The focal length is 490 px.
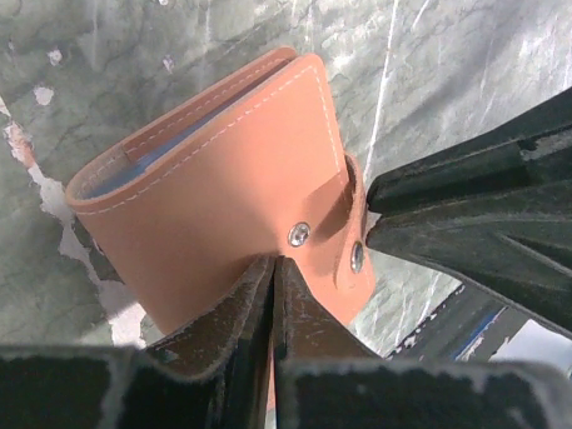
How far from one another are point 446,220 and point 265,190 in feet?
0.167

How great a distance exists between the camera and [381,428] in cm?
3.1

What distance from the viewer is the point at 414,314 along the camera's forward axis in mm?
273

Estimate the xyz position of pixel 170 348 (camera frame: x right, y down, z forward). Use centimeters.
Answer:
(-1.9, 2.2, 8.0)

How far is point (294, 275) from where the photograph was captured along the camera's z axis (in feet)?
0.403

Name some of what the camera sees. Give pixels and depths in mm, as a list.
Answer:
- card holder [220,180]: 124 mm

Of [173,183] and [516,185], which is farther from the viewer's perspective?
[516,185]

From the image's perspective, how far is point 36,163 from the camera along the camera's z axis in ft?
0.366

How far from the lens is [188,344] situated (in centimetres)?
8.2

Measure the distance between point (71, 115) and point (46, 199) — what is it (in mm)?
21

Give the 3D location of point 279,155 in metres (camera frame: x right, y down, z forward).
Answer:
(-0.002, -0.016, 0.135)

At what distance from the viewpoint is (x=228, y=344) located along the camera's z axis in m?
0.082

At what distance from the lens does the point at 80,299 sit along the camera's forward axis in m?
0.132

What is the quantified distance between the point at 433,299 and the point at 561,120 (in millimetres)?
168

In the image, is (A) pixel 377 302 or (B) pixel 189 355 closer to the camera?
(B) pixel 189 355

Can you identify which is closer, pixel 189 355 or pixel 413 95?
pixel 189 355

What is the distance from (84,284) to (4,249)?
2.3 centimetres

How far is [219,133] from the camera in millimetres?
118
